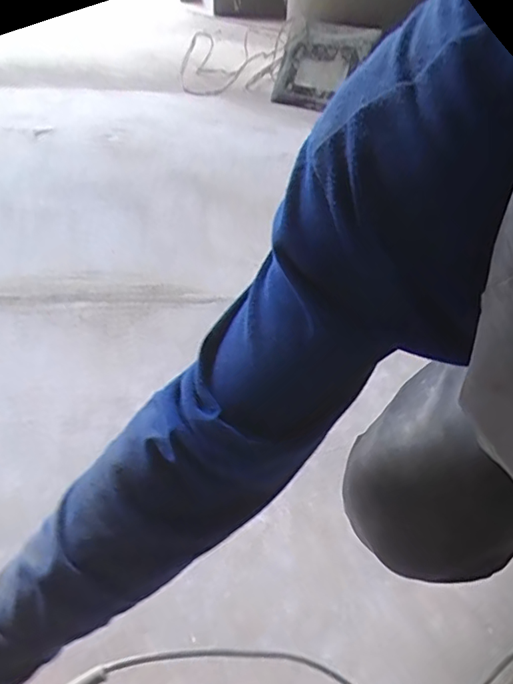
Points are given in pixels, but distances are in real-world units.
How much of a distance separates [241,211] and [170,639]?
902 mm

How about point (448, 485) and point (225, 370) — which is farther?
point (448, 485)

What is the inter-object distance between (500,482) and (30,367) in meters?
0.643

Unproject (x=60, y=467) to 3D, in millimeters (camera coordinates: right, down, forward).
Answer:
(-247, 158, 666)

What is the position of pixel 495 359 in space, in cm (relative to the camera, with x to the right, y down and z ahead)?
(11.7, 0.8, 25.8)

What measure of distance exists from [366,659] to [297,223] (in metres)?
0.443

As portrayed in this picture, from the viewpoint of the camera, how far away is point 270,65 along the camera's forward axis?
5.841 feet

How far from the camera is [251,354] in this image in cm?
29.9

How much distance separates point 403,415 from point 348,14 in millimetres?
1541

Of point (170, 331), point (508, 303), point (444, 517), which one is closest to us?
point (508, 303)

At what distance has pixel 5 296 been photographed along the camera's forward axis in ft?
2.925

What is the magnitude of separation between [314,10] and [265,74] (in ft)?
0.867

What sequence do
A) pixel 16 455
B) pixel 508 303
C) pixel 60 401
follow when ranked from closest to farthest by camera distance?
pixel 508 303 < pixel 16 455 < pixel 60 401

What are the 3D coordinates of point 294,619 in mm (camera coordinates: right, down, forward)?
(39, 279, 534)

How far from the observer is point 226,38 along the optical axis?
2107 millimetres

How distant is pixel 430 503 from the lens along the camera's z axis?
14.99 inches

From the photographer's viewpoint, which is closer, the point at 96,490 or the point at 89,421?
the point at 96,490

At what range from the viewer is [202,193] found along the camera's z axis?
3.969 ft

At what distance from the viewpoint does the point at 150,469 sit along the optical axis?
0.329 m

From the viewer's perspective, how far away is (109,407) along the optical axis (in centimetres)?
73.3

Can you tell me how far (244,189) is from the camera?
1.262m

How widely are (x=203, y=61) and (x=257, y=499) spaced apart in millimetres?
1833

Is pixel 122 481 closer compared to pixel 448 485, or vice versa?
pixel 122 481
